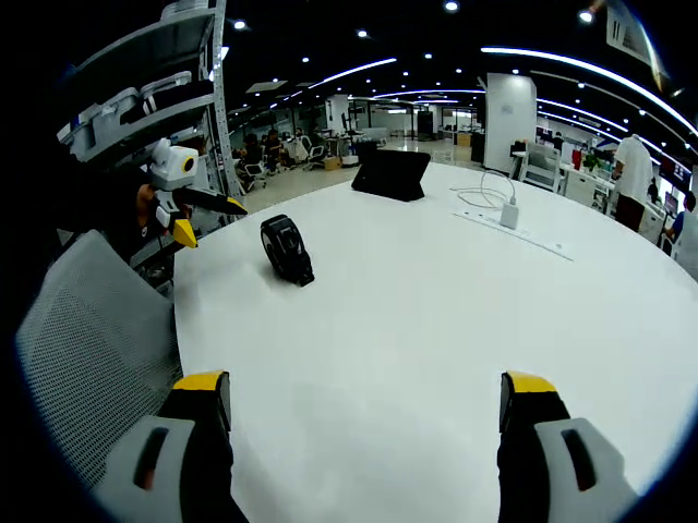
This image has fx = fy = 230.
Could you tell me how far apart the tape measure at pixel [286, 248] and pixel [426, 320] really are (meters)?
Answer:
0.204 meters
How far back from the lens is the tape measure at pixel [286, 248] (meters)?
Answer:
0.306 meters
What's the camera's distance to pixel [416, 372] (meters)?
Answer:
0.197 meters
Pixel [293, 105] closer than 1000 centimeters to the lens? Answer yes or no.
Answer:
yes
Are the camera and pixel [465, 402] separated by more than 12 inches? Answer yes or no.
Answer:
no
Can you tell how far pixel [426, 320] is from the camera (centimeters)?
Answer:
24.8 centimeters
